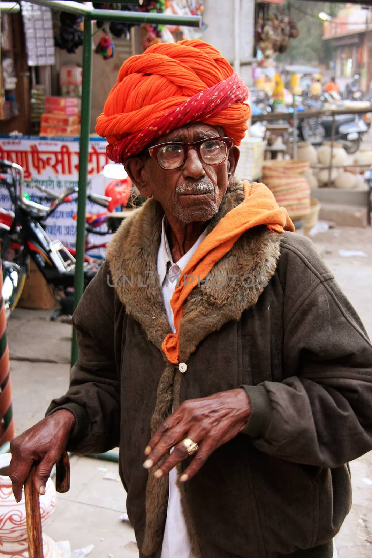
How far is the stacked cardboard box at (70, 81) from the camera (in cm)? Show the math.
Endpoints: (70, 64), (70, 97)
Real size ≈ 33.0 cm
Size in pixels = 97 − 64 = 33 px
Focal length ≈ 560 px
Distance = focal length × real size / size in pixels = 560 × 33.0 / 33 = 560.0 cm
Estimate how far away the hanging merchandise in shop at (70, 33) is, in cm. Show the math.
Endpoints: (68, 13), (68, 53)
Real size ≈ 36.9 cm
Size in pixels = 53 − 13 = 40 px
Distance = focal length × real size / size in pixels = 560 × 36.9 / 40 = 516.6 cm
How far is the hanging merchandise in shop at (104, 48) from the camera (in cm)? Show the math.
Endpoints: (105, 35), (105, 59)
Real size ≈ 23.2 cm
Size in pixels = 59 − 35 = 24 px
Distance = focal length × real size / size in pixels = 560 × 23.2 / 24 = 541.3 cm
